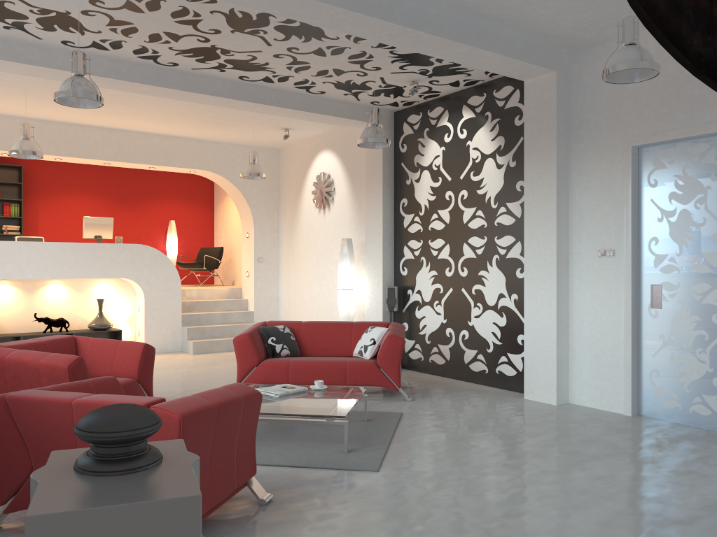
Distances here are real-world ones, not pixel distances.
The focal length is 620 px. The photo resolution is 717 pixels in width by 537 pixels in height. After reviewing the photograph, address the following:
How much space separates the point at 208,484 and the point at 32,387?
93.9 inches

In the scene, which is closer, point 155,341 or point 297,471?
point 297,471

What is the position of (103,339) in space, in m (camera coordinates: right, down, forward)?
(-2.34, 0.65, 5.69)

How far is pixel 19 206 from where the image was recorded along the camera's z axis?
1143cm

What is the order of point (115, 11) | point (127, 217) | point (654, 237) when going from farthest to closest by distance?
point (127, 217) → point (654, 237) → point (115, 11)

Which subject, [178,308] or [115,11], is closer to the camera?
[115,11]

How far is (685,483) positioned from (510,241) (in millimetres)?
3405

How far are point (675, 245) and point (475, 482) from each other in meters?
2.98

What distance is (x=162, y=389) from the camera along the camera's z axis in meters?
6.95

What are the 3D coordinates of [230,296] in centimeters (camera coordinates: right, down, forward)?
(-230, 51, 1119)

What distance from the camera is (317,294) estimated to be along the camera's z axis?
10.1 m

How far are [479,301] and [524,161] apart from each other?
1714 millimetres

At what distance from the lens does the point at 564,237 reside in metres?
6.19

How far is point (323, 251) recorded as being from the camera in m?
9.98

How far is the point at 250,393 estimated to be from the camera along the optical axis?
11.5ft

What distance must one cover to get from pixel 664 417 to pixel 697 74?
5.87m

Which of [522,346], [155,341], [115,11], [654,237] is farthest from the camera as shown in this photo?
[155,341]

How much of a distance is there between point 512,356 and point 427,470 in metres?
2.97

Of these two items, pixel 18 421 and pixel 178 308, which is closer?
pixel 18 421

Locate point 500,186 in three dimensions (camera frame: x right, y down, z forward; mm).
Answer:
(1591, -923, 6968)

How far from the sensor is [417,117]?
8.12 metres

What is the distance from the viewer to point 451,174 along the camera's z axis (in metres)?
7.61

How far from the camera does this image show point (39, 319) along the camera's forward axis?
9163 millimetres
